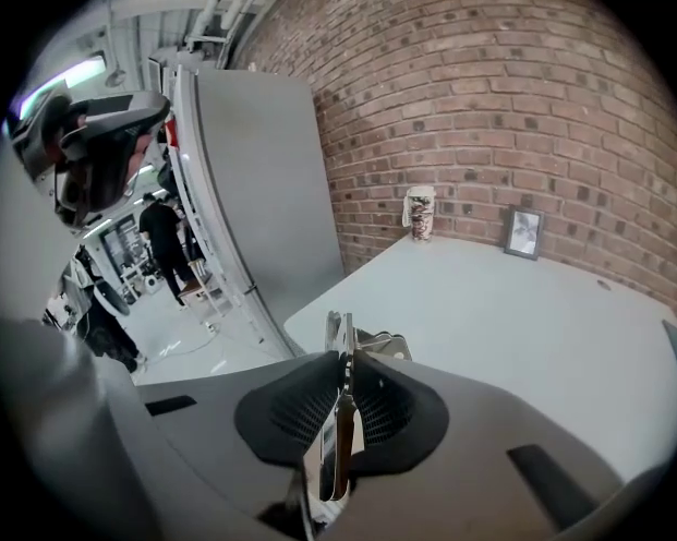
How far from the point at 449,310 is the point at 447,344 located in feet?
0.255

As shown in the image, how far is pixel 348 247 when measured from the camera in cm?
95.1

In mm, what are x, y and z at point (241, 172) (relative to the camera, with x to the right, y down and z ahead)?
(-326, -326, 463)

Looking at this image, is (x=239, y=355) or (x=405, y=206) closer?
(x=405, y=206)

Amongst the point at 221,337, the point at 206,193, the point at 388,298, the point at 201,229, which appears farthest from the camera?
the point at 221,337

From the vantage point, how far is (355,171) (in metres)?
0.679

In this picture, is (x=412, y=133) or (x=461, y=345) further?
(x=412, y=133)

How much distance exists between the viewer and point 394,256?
0.478 metres

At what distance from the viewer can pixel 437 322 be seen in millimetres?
244

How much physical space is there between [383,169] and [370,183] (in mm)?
88

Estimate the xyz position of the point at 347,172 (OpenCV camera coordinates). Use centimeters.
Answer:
(3.9, -46.1, 71.3)

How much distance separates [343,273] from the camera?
0.978 m

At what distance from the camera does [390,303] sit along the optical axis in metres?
0.308

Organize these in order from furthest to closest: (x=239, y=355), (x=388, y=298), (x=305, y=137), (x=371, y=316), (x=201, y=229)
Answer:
(x=239, y=355) → (x=201, y=229) → (x=305, y=137) → (x=388, y=298) → (x=371, y=316)

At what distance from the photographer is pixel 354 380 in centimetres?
9.8

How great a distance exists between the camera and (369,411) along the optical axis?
8.5 cm

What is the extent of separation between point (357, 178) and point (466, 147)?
45.5cm

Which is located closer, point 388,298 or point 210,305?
point 388,298

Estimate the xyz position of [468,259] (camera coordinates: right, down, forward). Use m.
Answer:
(0.367, -0.034, 0.392)

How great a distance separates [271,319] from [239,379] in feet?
2.268

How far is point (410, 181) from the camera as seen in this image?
542 millimetres

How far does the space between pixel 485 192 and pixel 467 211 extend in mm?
87

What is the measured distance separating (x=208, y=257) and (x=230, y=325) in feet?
3.048
